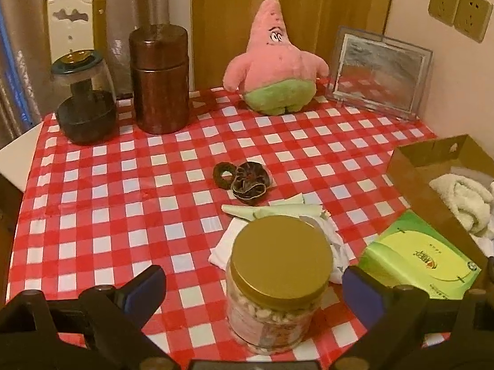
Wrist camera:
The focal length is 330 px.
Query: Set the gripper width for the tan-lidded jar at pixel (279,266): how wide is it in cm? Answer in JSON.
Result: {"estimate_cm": 8.5}
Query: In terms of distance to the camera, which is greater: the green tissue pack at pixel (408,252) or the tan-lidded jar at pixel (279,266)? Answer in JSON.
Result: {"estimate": "green tissue pack"}
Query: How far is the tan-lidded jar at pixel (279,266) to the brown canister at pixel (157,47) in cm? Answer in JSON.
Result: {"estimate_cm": 42.4}
